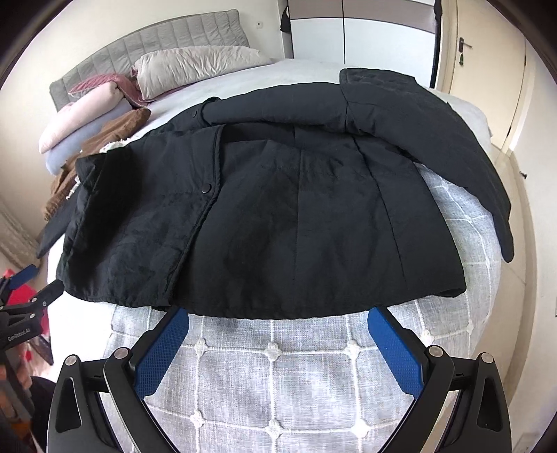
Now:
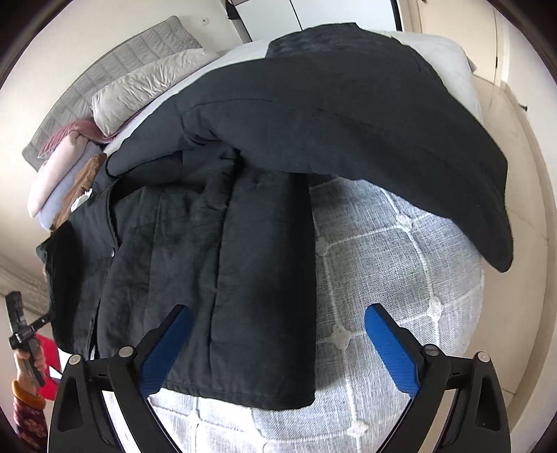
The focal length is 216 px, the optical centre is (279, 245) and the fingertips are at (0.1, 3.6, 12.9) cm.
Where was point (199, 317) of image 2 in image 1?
[381, 241]
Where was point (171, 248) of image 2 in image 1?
[328, 192]
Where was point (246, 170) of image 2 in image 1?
[374, 162]
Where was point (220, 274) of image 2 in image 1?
[391, 216]
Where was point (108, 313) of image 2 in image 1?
[232, 238]
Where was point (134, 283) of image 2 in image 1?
[277, 212]
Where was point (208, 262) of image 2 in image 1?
[380, 208]
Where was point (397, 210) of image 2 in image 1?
[463, 212]
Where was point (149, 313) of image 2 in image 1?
[307, 242]
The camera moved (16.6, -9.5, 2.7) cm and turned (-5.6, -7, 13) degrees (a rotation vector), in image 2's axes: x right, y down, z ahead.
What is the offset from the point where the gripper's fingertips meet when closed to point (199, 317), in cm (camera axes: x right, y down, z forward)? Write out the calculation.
Match in image 1: (381, 241)
Lens distortion: too large to triangulate
Depth by eye ~ 13.5 cm
Right of the camera ~ -5.5 cm
Down from the camera ~ 4.9 cm
Offset = (right, down, depth) - fingertips = (-5.5, 4.9, 13.5) - (0.1, 3.6, 12.9) = (-5.6, 1.3, 0.6) cm
Between the fingers? no
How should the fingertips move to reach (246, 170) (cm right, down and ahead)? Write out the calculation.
Match in image 1: (374, 162)
Lens distortion: too large to triangulate
Depth by eye ~ 20.7 cm
Right of the camera ~ -3.4 cm
Down from the camera ~ -7.7 cm
Offset = (right, down, depth) - fingertips = (-3.4, -7.7, 20.7) - (0.1, 3.6, 12.9) = (-3.5, -11.3, 7.8) cm
Between the fingers? no
